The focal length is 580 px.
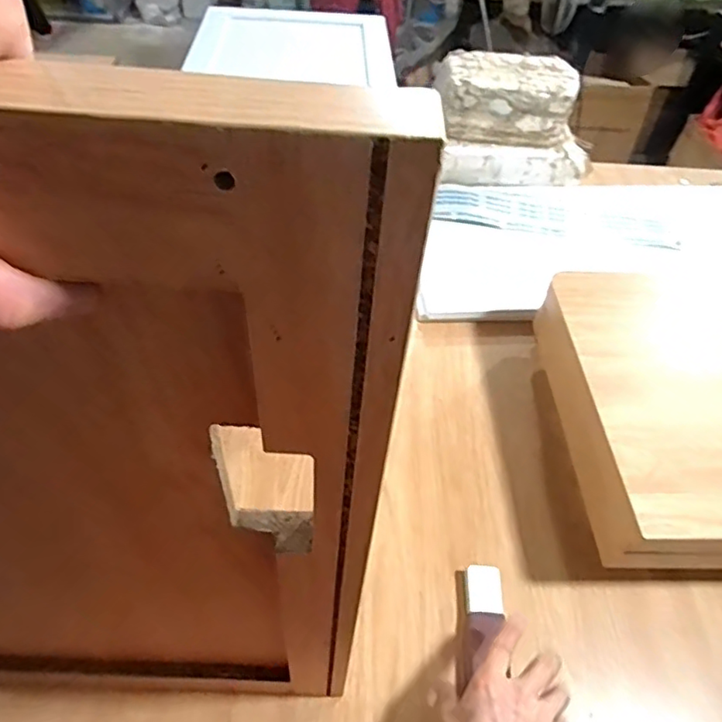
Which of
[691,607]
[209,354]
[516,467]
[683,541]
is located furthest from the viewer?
[516,467]

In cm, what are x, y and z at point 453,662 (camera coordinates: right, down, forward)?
(9.4, 30.6, 58.5)

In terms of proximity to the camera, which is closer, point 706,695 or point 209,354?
point 209,354

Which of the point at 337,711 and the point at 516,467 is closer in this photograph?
the point at 337,711

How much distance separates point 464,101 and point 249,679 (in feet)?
3.13

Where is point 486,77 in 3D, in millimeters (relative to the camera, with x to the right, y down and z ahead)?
(226, -514, 1042)

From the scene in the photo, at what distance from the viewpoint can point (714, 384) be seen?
688 mm

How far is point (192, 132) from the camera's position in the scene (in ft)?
0.42

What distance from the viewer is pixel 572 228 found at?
1.05m

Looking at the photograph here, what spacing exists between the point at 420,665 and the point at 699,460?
0.36 metres

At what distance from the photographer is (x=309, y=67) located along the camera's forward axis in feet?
3.30

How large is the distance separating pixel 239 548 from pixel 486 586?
394 millimetres

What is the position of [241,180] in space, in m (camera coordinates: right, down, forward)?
(-0.029, -0.043, 0.139)

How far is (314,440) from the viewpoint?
22.5 cm

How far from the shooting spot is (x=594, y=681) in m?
0.59

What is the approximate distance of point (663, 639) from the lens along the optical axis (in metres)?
0.62

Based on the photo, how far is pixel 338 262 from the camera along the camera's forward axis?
0.508ft

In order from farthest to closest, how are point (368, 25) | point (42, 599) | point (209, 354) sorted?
point (368, 25), point (42, 599), point (209, 354)

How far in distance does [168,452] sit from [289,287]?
0.398 ft

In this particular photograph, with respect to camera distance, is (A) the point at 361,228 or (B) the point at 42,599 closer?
(A) the point at 361,228

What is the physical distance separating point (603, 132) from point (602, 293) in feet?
7.26

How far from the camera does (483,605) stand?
60.8 centimetres

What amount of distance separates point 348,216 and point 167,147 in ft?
0.15
